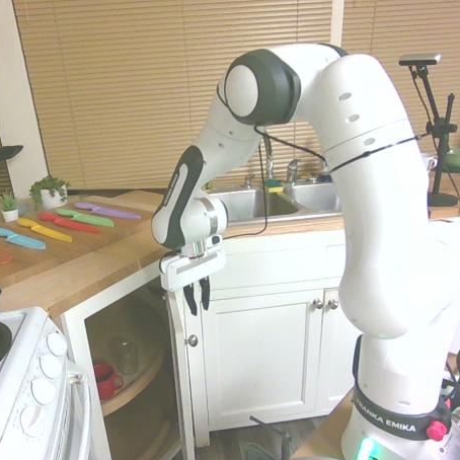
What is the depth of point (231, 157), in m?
0.73
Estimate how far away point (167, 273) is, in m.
0.98
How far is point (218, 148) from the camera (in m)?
0.73
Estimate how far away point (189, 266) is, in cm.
102.0
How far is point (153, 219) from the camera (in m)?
0.89
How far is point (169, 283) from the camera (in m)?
0.99
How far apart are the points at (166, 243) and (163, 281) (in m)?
0.16
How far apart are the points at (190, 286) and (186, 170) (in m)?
0.37
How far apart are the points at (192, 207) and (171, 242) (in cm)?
9.2
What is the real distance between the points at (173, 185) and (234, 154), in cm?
14.3
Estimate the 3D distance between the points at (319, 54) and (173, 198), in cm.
37.0
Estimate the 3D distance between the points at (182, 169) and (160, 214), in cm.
12.6
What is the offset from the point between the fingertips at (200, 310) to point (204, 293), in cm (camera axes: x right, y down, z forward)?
1.1, -4.8, -0.8
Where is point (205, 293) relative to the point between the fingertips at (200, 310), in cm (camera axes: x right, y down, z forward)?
1.3, -4.8, -1.2
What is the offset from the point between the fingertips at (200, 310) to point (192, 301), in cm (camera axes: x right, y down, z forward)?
-2.3, -3.0, -3.7
